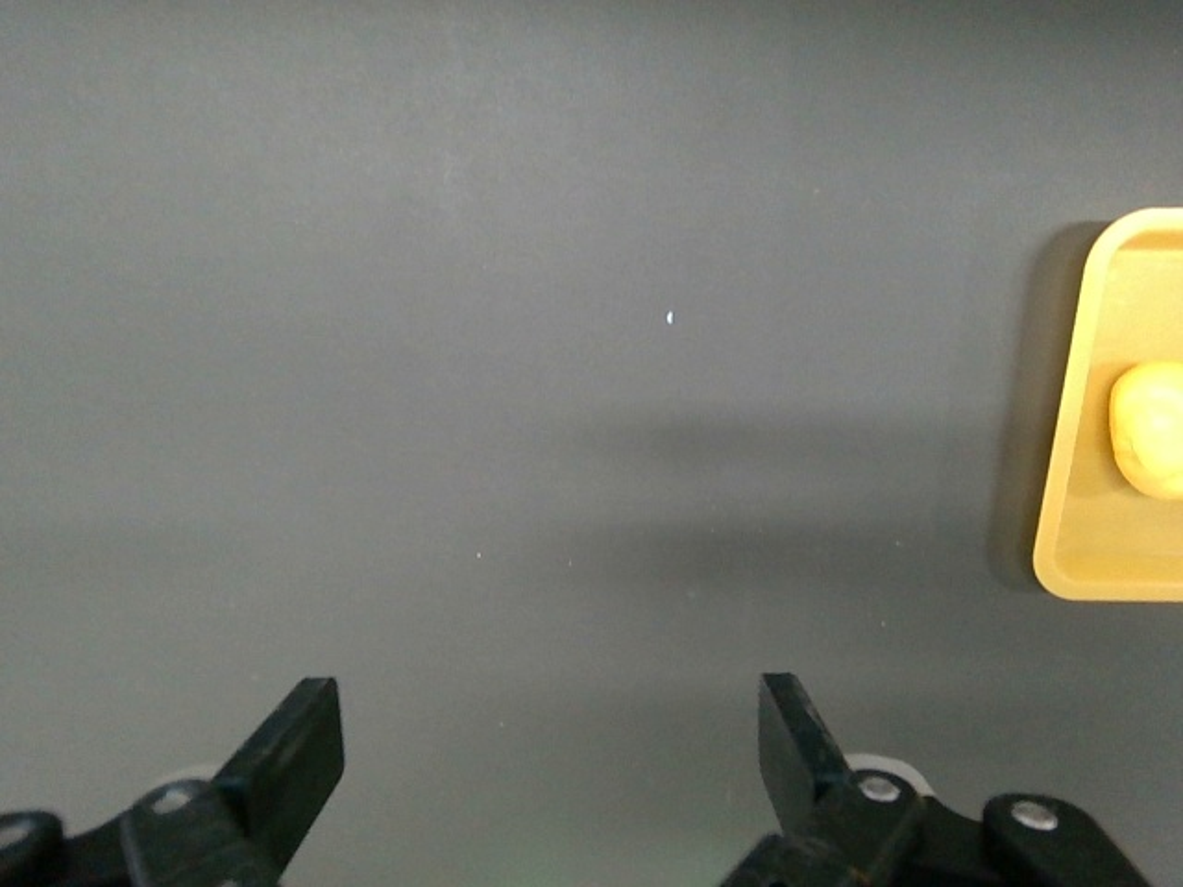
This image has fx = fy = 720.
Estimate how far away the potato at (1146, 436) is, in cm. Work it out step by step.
Real size ≈ 8.6 cm
Edges: (1146, 363), (1146, 494)
Apparent size = 494 − 363 = 131 px
Depth = focal length × real size / apparent size = 720 × 8.6 / 131 = 47.3 cm
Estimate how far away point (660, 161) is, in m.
0.456
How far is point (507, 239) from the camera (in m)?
0.470
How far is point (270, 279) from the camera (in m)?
0.478
